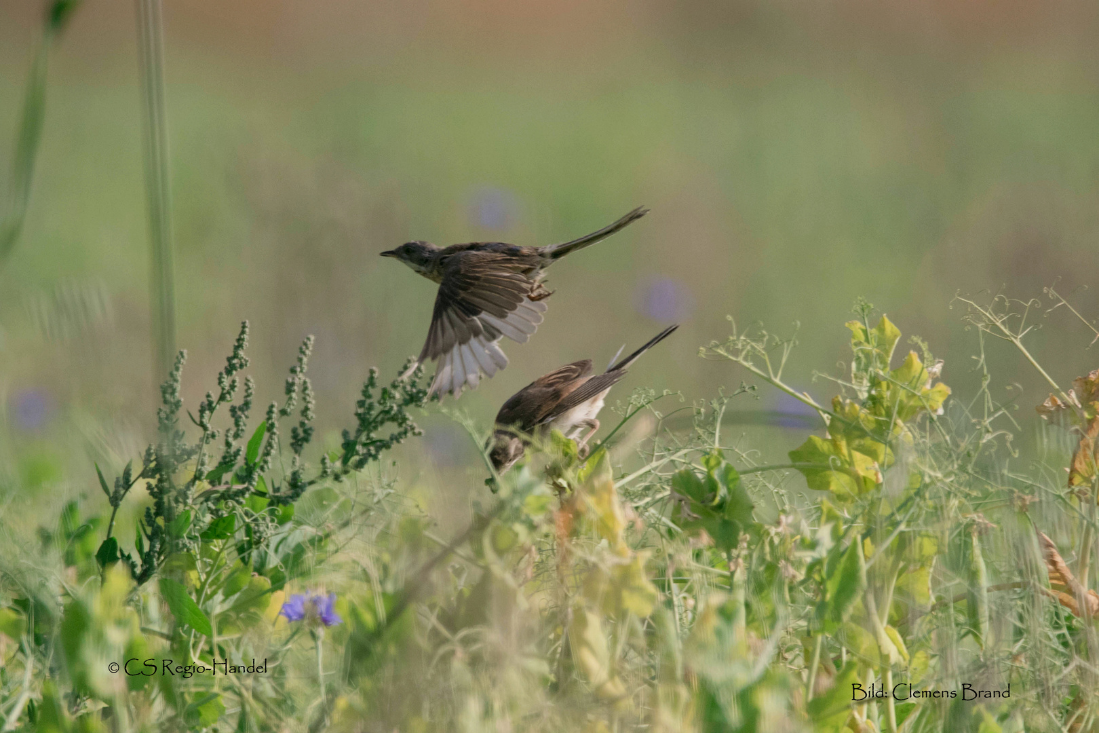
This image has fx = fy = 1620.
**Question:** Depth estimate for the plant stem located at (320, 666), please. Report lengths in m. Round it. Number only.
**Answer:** 0.82

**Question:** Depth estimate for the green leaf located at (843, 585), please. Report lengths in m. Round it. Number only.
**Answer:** 0.79

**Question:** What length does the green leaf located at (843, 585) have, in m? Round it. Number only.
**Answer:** 0.05

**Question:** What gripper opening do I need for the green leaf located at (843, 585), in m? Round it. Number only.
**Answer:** 0.02

